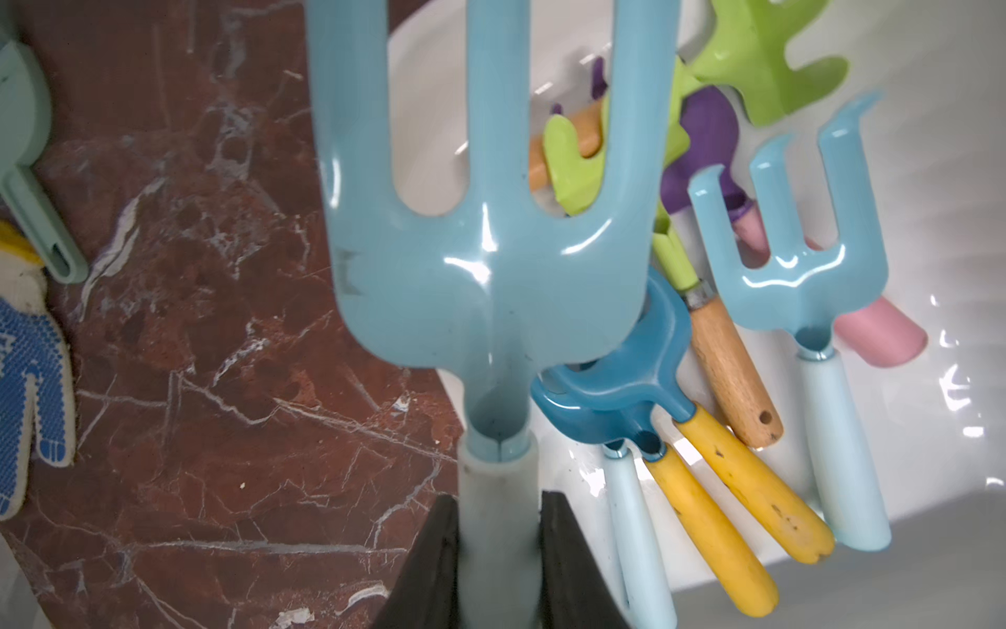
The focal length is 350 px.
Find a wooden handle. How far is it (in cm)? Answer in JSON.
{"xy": [742, 575], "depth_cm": 18.9}
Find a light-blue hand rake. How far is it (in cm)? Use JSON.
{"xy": [791, 295], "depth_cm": 17.1}
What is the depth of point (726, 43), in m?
0.172
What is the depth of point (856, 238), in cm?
15.7
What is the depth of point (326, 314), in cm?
23.0
